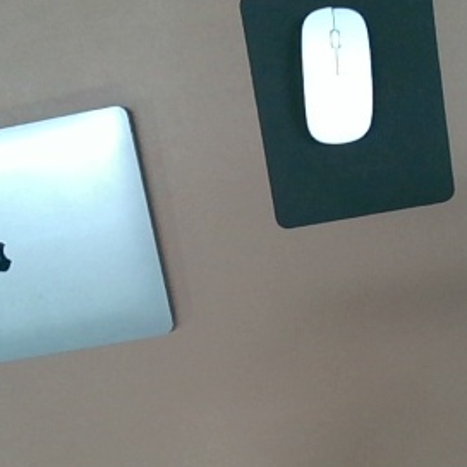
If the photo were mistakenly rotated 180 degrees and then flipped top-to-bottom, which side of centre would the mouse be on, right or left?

left

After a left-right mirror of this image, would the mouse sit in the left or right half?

left

